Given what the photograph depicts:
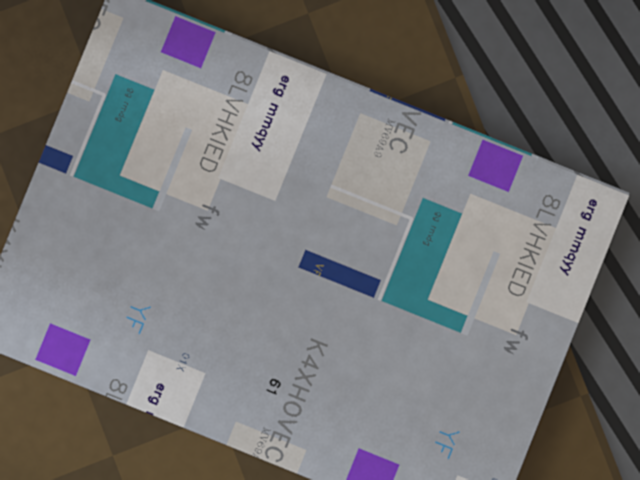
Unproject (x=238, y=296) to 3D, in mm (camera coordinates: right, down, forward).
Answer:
(-27, 19, 470)

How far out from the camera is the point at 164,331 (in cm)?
46.9

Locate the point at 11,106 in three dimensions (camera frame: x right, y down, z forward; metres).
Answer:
(-0.108, -0.047, 0.498)

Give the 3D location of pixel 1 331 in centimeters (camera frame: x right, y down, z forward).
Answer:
(-10.5, 3.0, 46.9)

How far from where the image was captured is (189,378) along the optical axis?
1.538ft

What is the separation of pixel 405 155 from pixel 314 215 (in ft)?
0.118

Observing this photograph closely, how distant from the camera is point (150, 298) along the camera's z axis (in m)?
0.470

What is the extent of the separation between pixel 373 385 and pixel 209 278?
0.211 feet

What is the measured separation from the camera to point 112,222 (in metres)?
0.470

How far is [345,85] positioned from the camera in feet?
1.546

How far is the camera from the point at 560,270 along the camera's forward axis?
0.470m

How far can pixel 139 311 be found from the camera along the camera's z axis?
469 mm

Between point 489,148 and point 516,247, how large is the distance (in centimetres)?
3.4

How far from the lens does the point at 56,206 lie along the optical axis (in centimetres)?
47.0

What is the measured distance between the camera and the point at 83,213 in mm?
470

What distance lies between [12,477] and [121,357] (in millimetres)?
65

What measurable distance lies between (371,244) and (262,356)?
0.169 feet

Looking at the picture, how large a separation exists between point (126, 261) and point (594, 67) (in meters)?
0.176
